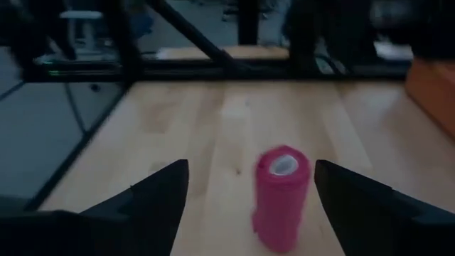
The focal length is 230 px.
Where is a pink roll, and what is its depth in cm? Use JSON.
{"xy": [283, 171], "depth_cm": 17.5}
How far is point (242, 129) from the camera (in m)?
0.37
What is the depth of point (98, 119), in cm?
41.7
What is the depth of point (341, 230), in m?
0.08
